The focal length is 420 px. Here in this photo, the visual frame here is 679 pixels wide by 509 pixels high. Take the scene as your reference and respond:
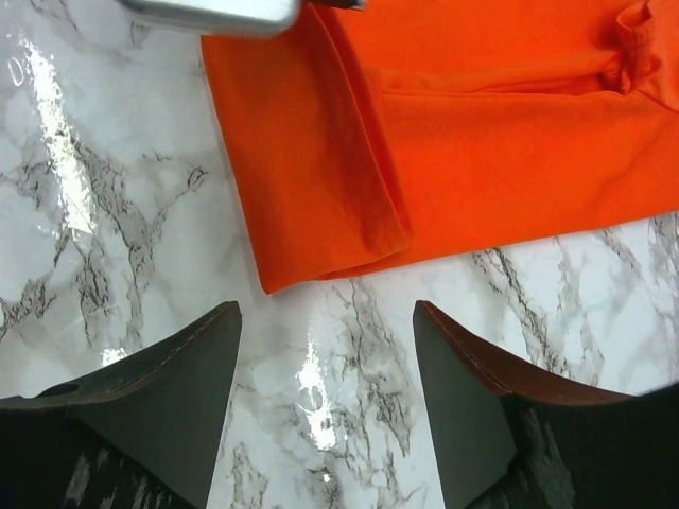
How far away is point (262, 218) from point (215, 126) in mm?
64

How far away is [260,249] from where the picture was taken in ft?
0.707

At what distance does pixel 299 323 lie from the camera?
0.783ft

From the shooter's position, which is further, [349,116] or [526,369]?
[349,116]

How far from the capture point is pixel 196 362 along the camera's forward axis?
4.14 inches

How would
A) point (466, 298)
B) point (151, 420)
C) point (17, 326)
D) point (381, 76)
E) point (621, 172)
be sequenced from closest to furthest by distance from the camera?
point (151, 420)
point (17, 326)
point (381, 76)
point (466, 298)
point (621, 172)

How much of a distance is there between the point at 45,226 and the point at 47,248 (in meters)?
0.011

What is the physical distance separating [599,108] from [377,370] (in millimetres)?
242

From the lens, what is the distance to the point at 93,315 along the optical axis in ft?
0.687

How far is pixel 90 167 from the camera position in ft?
0.700

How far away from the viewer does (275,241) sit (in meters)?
0.212

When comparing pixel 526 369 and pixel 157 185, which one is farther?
pixel 157 185

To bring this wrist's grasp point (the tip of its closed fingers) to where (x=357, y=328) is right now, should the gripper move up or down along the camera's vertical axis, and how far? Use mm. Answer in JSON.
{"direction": "down", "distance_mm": 23}

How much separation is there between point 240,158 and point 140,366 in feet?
0.487

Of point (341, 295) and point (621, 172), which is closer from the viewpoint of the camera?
point (341, 295)

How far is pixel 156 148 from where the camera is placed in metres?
0.223

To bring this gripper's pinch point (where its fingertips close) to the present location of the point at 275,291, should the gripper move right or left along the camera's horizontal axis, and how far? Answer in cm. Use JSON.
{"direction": "left", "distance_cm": 2.9}

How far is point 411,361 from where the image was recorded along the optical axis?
0.257 meters

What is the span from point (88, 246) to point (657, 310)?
0.391m

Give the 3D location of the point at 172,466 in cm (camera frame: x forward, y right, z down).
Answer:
(9.1, -3.7, 4.6)

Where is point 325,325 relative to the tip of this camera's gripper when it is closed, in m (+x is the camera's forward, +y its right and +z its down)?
(0.094, -0.004, 0.020)

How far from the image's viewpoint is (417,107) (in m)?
0.246

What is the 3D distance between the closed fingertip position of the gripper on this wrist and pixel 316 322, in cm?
9.5

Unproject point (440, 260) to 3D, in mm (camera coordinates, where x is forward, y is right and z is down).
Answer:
(267, 63, 2)

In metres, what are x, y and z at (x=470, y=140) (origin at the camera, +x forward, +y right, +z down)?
(0.263, 0.081, -0.074)

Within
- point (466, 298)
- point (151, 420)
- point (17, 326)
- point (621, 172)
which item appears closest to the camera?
point (151, 420)

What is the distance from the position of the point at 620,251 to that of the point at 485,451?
0.300 meters
